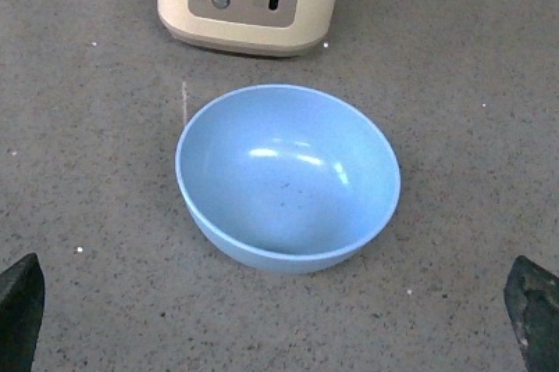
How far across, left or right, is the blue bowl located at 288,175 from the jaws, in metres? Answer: 0.041 m to the right
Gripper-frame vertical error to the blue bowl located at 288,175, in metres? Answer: 0.134 m down
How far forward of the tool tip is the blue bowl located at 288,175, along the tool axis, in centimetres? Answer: About 25.2 cm
